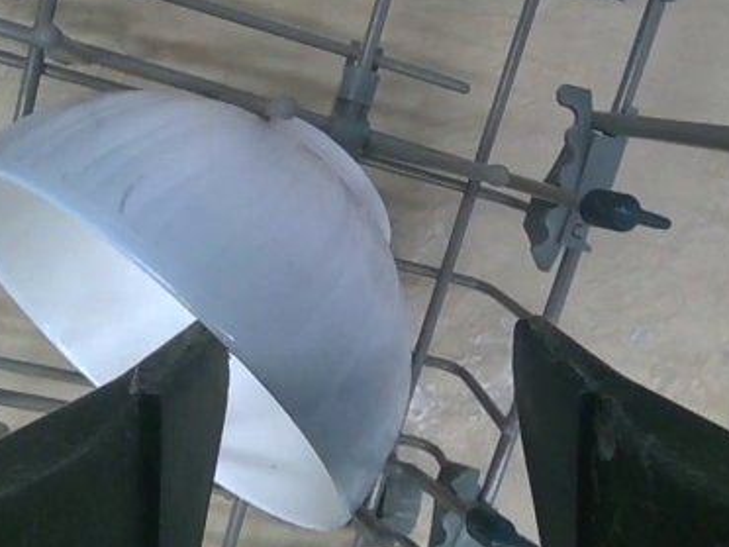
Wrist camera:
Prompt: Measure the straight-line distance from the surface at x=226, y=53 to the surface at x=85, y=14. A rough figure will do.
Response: 0.04 m

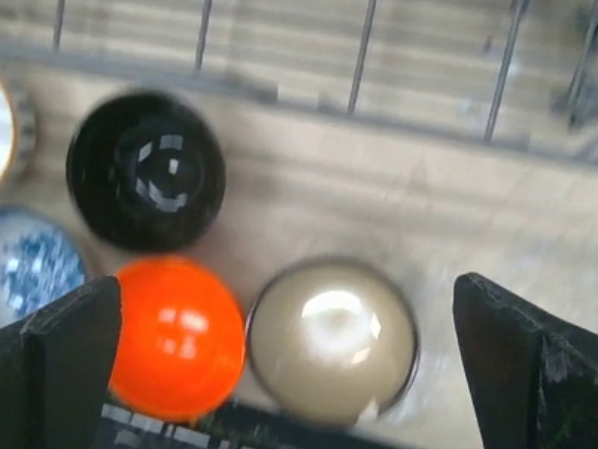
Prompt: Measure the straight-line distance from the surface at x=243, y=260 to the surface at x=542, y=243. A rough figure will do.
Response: 0.21 m

